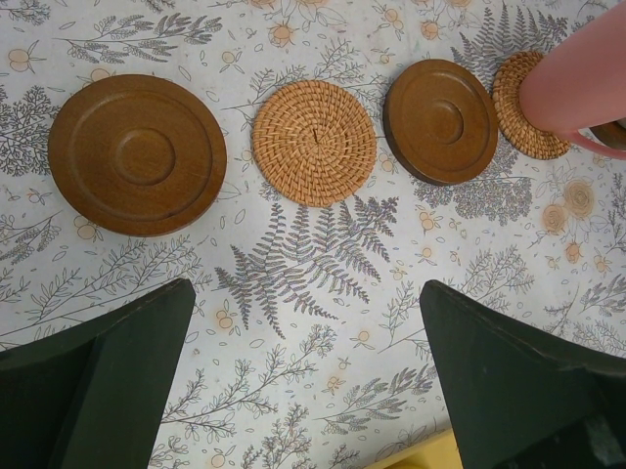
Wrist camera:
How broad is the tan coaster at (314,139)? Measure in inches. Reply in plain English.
3.7 inches wide.

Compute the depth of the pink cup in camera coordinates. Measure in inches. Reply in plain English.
Close to 11.7 inches.

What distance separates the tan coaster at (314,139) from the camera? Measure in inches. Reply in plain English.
11.5 inches, roughly.

